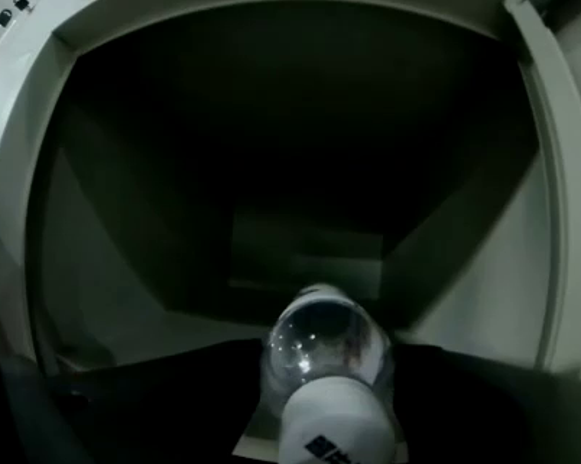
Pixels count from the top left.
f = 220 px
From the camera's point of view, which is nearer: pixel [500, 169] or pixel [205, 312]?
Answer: Closer: pixel [500, 169]
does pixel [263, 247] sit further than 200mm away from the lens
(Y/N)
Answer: Y.
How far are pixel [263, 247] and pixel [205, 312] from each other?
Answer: 197mm
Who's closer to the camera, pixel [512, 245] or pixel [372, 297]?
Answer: It's pixel [512, 245].
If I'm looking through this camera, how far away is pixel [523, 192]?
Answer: 84mm or so.
